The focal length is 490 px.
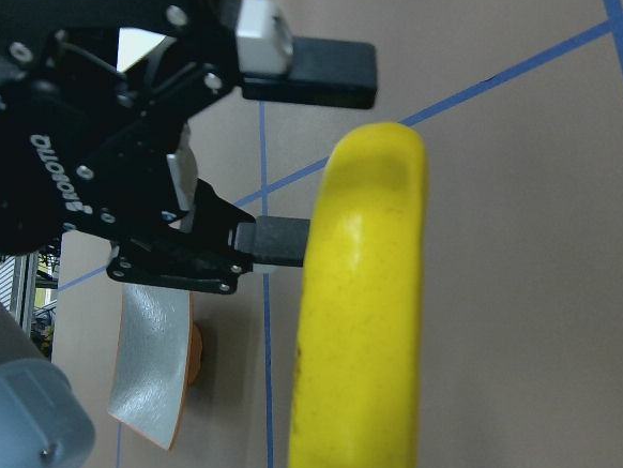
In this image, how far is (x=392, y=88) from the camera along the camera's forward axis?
0.492 m

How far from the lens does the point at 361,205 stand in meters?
0.133

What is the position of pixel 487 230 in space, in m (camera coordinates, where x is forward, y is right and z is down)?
(0.394, 0.140, -0.002)

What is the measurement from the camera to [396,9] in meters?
0.504

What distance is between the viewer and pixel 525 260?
1.207 feet

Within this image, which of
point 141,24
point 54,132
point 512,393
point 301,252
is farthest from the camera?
point 512,393

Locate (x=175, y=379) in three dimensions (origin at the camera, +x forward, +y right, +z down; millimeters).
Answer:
(597, -166, 178)

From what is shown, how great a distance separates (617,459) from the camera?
30.5cm

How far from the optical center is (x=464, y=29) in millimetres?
441

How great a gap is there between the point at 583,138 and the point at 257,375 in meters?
0.412

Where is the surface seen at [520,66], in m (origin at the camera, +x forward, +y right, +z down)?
(0.396, 0.166, -0.133)

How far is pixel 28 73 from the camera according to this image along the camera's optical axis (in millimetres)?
139

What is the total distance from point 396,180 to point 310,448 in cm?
7.4

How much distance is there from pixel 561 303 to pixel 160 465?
1.975 ft

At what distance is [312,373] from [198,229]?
100 mm

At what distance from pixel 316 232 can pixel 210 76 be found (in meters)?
0.051

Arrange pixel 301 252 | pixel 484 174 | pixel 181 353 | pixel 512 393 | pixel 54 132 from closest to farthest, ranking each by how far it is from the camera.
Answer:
pixel 54 132
pixel 301 252
pixel 512 393
pixel 484 174
pixel 181 353

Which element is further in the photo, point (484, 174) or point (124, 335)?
point (124, 335)

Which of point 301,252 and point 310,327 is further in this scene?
point 301,252

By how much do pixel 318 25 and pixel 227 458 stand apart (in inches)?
20.97

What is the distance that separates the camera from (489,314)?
0.381 metres

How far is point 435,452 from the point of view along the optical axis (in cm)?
39.6

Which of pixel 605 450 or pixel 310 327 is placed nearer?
pixel 310 327
